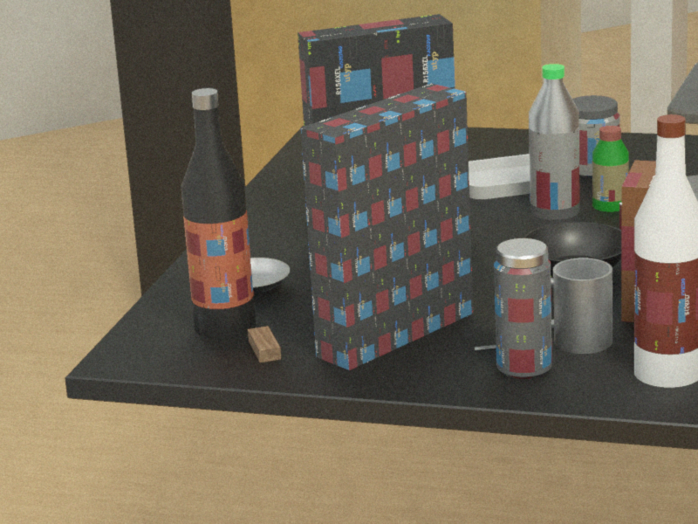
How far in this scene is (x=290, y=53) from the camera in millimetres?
3718

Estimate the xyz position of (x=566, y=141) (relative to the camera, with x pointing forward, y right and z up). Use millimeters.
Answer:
(2490, 297, 164)

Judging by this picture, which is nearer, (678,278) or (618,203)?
(678,278)

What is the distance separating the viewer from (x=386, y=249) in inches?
83.20

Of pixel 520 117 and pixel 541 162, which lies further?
pixel 520 117

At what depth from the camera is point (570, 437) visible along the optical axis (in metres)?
1.995

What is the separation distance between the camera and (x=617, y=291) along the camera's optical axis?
2.290 m

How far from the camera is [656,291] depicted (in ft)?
6.551

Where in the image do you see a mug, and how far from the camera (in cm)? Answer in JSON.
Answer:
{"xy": [583, 306], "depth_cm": 210.5}

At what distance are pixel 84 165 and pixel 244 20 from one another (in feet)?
5.650

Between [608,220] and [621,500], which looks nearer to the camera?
[608,220]

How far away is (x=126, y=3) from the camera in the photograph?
4.031 metres

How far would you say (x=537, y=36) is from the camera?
356.1cm

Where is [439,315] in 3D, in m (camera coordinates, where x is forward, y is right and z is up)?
(2.206, 0.109, -0.065)

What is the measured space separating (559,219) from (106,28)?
10.934ft

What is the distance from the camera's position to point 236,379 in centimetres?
211.5

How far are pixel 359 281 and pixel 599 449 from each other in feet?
5.204

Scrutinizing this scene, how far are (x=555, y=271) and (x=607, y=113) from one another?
58.0 cm

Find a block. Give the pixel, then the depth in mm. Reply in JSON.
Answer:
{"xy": [264, 344], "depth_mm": 2160}
